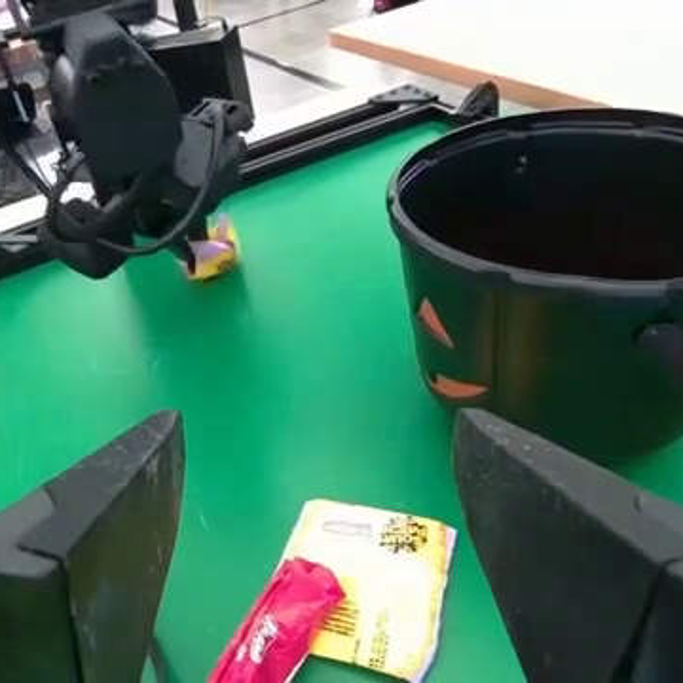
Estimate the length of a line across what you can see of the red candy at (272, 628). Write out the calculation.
Real span ≈ 2.9 cm
Edges: (250, 613), (307, 651)
Apparent span = √((307 - 250)² + (651 - 613)²) = 69 px
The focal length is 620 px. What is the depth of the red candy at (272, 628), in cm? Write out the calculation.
Depth = focal length × real span / apparent span = 620 × 2.9 / 69 = 26.1 cm
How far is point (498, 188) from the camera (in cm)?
36.6
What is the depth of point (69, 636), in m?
0.06
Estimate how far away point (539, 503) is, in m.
0.08
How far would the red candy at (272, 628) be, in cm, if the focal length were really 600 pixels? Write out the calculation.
Depth = focal length × real span / apparent span = 600 × 2.9 / 69 = 25.2 cm
